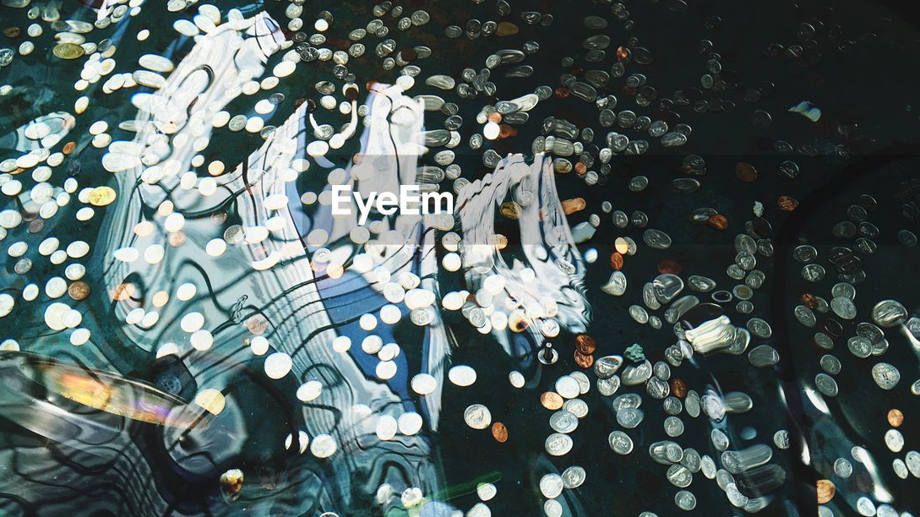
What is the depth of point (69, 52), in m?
0.786
